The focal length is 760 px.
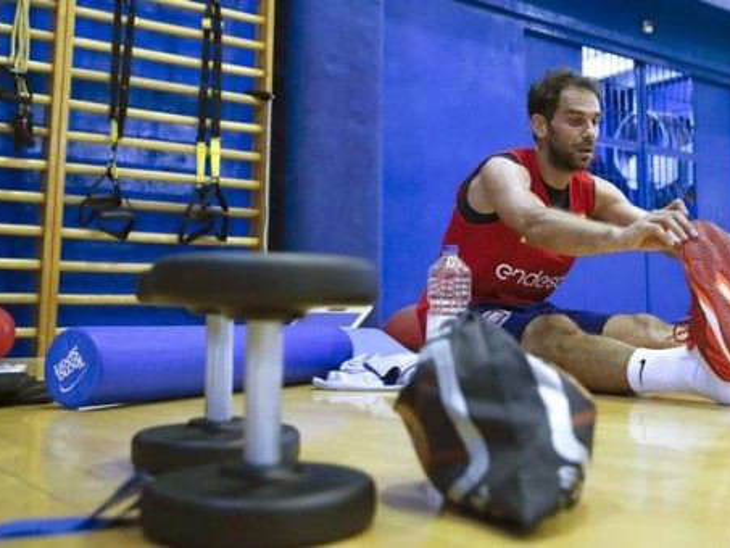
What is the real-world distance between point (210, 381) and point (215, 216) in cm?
267

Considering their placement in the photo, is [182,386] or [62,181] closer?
[182,386]

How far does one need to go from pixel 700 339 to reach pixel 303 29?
2.59 m

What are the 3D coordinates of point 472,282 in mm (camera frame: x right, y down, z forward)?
(337, 28, 2340)

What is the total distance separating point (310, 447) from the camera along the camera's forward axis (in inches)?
48.0

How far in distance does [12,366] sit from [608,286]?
3488 millimetres

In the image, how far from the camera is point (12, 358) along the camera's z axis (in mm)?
3105

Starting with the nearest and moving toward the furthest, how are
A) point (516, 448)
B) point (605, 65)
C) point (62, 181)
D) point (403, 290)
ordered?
point (516, 448) → point (62, 181) → point (403, 290) → point (605, 65)

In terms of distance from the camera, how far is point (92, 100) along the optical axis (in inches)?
134

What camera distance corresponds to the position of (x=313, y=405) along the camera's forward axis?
1785 mm

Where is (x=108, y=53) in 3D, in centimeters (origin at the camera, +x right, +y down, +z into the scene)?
(-113, -97, 343)

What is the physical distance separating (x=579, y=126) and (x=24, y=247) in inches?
91.1

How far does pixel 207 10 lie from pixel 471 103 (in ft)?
4.98

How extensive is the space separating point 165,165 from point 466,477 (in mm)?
3045

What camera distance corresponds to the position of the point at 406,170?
400cm

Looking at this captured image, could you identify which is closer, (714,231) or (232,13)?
(714,231)

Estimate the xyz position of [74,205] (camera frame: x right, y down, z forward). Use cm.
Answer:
(-123, -29, 330)

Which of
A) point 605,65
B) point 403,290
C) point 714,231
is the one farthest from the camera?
point 605,65

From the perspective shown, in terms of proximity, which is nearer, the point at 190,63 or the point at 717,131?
the point at 190,63

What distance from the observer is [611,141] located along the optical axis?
489 centimetres

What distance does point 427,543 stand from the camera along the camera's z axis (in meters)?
0.69

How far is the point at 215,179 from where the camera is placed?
340cm

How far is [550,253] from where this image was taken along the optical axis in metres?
2.25
